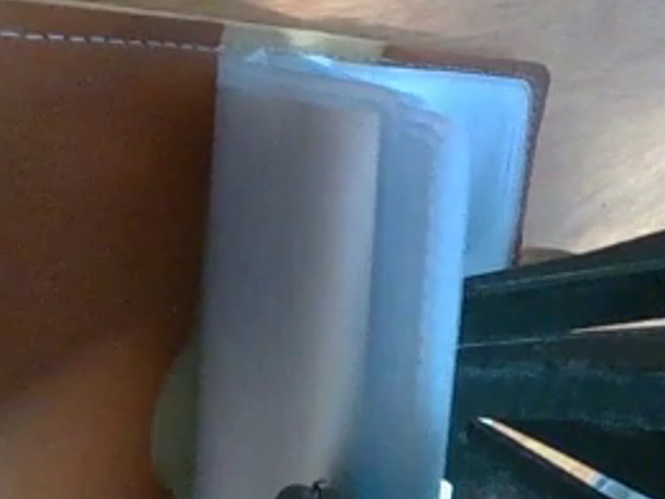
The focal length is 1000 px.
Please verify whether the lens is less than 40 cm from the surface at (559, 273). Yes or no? Yes
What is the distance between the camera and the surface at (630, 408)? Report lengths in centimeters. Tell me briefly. From the viewpoint of this photo, the surface at (630, 408) is 14 cm away.
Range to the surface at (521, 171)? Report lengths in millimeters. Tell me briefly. The range from the camera to the surface at (521, 171) is 209 mm.
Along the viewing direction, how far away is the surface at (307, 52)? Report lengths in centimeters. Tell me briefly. The surface at (307, 52) lies at roughly 15 cm from the camera.
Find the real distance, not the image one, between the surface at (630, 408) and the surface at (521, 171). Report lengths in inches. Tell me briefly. The surface at (630, 408) and the surface at (521, 171) are 3 in apart.
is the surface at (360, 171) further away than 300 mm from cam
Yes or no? No
